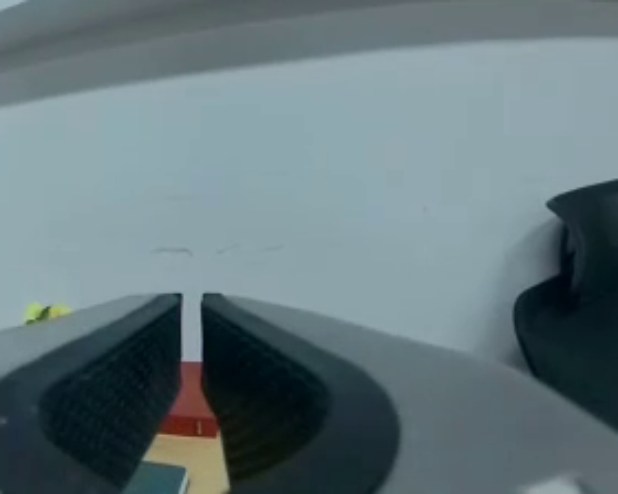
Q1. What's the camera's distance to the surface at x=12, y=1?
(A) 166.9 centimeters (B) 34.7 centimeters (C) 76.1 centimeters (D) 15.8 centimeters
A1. B

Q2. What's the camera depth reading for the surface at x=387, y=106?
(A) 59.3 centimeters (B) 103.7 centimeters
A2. A

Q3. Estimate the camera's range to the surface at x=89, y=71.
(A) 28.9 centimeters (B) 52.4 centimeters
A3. B

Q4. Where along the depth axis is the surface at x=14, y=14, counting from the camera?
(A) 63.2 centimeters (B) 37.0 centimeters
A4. B

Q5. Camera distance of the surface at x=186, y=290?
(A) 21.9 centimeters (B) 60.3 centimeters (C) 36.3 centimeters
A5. B

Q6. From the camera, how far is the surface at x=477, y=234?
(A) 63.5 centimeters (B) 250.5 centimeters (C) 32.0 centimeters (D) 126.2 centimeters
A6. A

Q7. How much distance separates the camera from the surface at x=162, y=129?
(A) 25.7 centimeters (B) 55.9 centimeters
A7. B

